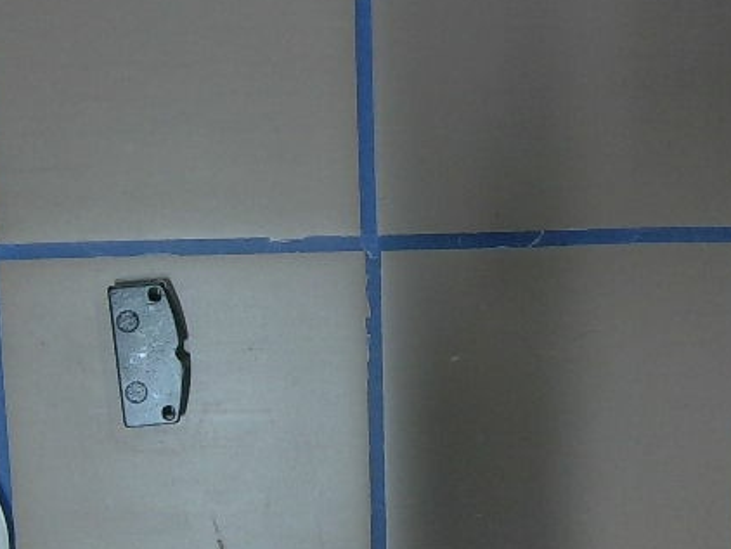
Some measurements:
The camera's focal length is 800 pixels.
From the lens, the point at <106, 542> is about 20 inches away.
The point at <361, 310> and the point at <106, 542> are 9 inches apart.
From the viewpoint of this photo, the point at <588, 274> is 20 inches away.
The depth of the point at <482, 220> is 20 inches.
